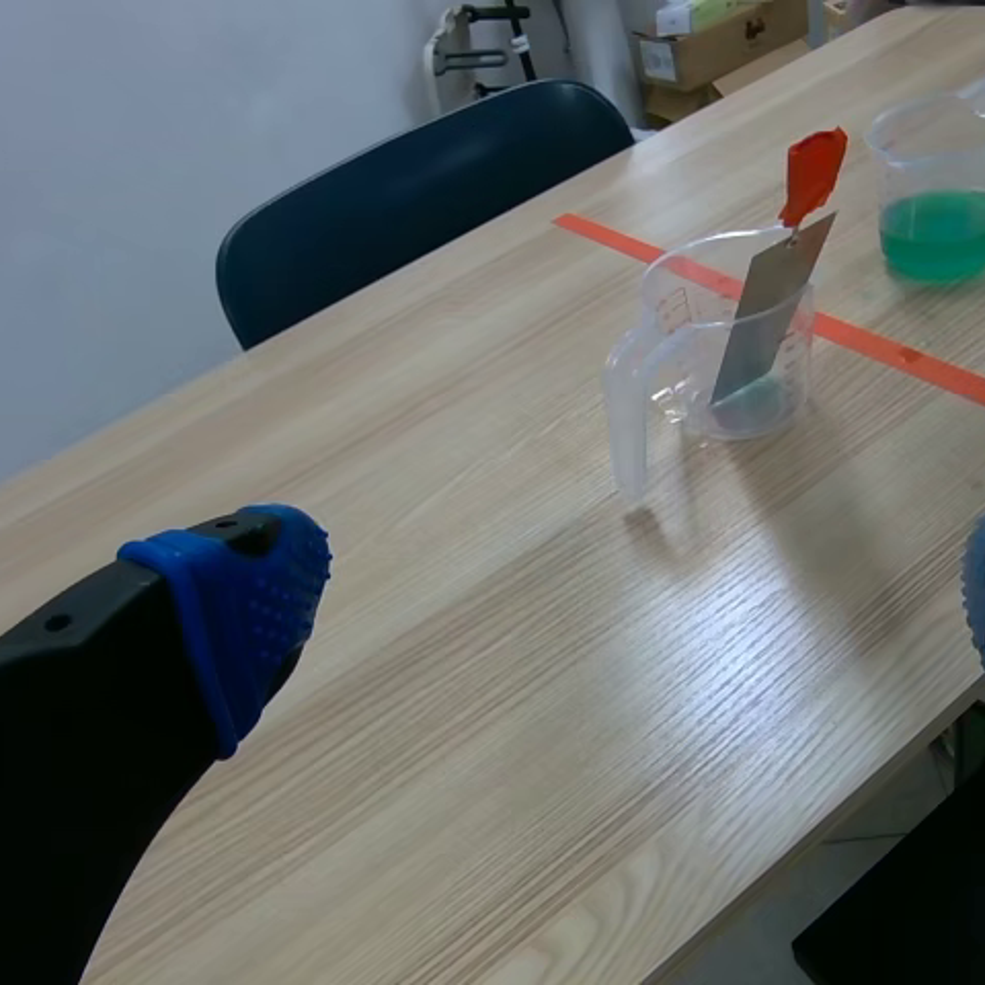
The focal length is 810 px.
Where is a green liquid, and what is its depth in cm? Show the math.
Pixel: (938, 234)
Edges: (944, 191), (944, 280)
Size in the image = 280 - 191 = 89 px
True size: about 5.3 cm
Distance = focal length * true size / size in the image = 810 * 5.3 / 89 = 48.2 cm
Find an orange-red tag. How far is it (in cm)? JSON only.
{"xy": [815, 159], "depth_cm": 31.2}
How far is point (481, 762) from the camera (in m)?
0.342
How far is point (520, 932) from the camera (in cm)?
28.8
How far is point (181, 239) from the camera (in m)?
1.129
